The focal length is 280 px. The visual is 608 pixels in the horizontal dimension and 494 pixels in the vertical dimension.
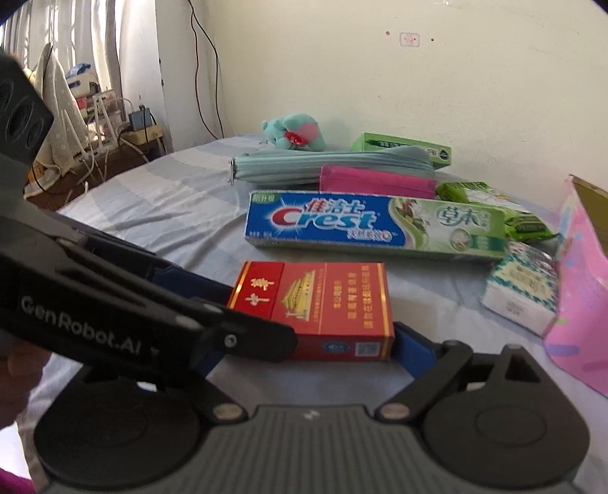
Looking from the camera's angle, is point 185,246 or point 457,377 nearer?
point 457,377

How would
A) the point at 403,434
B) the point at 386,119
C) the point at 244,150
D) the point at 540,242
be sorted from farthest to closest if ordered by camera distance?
the point at 244,150, the point at 386,119, the point at 540,242, the point at 403,434

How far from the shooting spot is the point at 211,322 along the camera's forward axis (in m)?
0.090

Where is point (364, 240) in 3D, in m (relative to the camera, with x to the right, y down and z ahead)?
(0.037, -0.014, 0.196)

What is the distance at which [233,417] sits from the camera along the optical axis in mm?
53

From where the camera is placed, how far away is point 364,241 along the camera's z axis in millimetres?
196

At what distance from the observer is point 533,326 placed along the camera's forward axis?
0.458ft

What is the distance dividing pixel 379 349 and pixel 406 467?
9.1 centimetres

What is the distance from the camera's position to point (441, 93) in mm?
351

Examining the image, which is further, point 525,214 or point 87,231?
point 525,214

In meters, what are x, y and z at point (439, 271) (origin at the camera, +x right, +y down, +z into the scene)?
(0.098, 0.008, 0.199)

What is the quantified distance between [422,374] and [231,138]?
2.227 ft

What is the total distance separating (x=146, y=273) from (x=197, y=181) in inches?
10.68

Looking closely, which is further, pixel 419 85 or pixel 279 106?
pixel 279 106

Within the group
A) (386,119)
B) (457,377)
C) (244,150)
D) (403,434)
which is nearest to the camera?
(403,434)

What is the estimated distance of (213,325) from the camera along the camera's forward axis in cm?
9.1

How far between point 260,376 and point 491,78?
0.462 m

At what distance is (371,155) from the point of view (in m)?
0.237

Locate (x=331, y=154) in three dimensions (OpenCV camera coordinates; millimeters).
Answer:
(19, -99, 248)

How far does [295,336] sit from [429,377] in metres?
0.068

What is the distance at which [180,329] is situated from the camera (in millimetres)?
65

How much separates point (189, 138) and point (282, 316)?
0.763m

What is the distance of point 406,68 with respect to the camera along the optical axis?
1.191 feet
